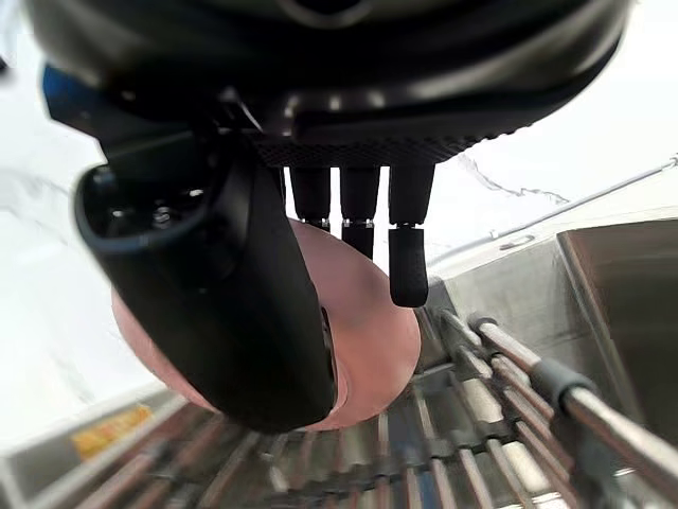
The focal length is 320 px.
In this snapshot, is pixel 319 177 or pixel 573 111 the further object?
pixel 573 111

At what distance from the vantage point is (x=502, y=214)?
362 millimetres

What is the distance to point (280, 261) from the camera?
62 millimetres

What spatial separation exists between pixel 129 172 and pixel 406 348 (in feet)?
0.34

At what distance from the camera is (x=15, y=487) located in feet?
1.21

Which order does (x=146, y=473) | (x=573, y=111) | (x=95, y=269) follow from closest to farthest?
(x=146, y=473), (x=573, y=111), (x=95, y=269)

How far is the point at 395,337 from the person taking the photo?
11.8 cm

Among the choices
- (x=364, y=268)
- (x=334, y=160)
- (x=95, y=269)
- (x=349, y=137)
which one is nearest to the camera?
(x=349, y=137)

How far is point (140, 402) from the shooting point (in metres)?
0.34

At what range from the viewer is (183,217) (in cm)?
4.8

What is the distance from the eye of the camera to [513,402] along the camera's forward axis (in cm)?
11.4

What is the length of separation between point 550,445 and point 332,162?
0.332ft

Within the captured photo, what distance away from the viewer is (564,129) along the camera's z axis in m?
0.35

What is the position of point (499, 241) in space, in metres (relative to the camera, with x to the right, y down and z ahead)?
(0.176, -0.018, 0.363)

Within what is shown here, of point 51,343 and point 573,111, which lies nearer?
point 573,111

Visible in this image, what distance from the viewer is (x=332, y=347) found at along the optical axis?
0.323ft

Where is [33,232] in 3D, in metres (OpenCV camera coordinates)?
(-0.464, -0.036, 0.475)

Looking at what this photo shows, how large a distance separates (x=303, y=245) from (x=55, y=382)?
0.60 metres

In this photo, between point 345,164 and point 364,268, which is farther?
point 364,268

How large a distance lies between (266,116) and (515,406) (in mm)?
122

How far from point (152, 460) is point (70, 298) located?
41.7 cm

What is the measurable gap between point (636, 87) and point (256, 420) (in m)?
0.48

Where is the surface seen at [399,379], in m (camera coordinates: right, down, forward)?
(0.022, 0.047, 0.124)
